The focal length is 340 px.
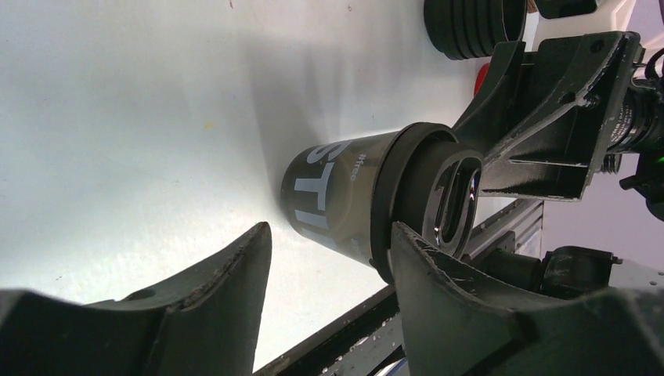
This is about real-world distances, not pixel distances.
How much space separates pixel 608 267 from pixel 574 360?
481 millimetres

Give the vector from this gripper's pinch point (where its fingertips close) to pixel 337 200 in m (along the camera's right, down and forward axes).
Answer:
(0.004, -0.012, 0.026)

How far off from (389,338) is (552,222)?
0.581 meters

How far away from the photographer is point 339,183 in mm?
177

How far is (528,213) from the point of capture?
0.664 metres

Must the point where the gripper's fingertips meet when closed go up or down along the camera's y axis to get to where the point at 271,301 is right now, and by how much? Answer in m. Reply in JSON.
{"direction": "down", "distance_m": 0.060}

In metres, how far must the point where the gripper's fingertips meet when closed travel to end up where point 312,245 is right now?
0.111

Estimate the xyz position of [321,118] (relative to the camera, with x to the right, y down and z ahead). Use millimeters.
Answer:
(-9, -53, 251)

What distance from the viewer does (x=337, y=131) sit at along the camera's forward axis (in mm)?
264

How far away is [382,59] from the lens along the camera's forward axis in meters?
0.295

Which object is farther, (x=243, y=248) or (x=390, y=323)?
(x=390, y=323)

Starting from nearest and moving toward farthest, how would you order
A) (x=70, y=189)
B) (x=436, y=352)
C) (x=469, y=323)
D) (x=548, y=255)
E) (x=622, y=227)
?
(x=469, y=323), (x=436, y=352), (x=70, y=189), (x=548, y=255), (x=622, y=227)

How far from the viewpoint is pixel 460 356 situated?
0.068m

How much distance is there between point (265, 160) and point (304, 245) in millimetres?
72

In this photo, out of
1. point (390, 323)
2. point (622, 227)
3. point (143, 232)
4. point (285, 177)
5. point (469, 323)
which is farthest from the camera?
point (622, 227)

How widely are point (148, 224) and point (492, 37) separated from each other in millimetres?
322

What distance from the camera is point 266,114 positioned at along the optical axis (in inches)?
8.55

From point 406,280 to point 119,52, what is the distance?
6.41 inches

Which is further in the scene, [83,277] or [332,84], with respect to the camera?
[332,84]

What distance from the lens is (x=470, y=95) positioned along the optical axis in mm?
427

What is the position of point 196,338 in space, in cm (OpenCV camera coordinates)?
(-2.8, 3.1, 6.9)

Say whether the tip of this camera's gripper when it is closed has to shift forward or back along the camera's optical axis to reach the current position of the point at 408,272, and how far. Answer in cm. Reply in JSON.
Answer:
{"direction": "back", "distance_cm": 3.7}

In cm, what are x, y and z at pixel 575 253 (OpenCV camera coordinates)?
(31.6, 8.3, 43.5)

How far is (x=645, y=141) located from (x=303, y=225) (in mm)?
260

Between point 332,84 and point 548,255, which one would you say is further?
point 548,255

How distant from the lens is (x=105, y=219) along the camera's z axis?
15.8 cm

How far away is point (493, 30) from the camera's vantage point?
0.303 meters
